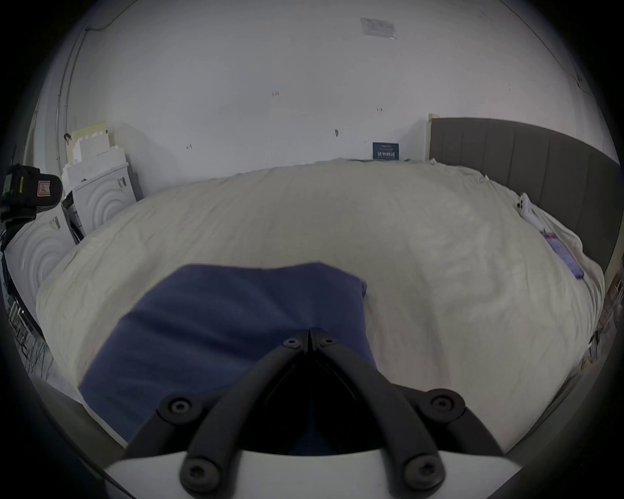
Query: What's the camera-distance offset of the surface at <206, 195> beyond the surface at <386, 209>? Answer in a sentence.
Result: The camera's distance to the surface at <206, 195> is greater than its distance to the surface at <386, 209> by 21.4 cm.
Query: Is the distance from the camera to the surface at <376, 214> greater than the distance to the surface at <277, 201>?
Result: nope
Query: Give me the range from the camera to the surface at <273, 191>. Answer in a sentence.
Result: The surface at <273, 191> sits 47.5 cm from the camera.
